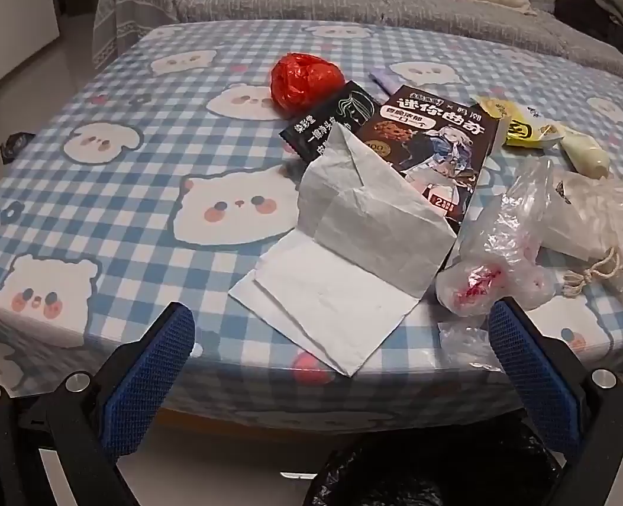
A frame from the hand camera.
- Note to self: check how much farther the spot at column 141, row 56 is from the camera than the spot at column 73, row 101. (in inches)
= 3.3
- What's the as-the-crow-flies distance from the spot at column 489, row 138 to the spot at column 268, row 38 (inches)?
= 16.0
- Give me the direct distance from the spot at column 141, row 56 to the spot at column 73, row 101. (in inches)
= 5.7
